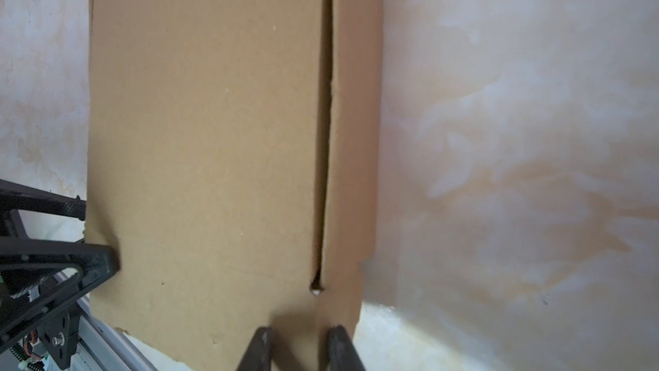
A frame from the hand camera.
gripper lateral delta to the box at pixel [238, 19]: Left 0.8 inches.
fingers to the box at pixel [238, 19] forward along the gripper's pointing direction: 2.3 inches.
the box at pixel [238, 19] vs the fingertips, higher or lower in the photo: Higher.
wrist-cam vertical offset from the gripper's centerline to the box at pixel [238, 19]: Up 3.6 inches.
